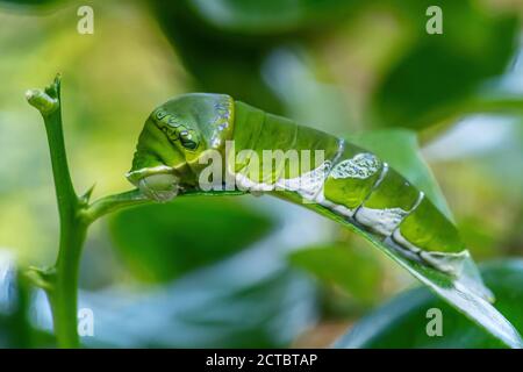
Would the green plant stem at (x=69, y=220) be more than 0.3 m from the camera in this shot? no
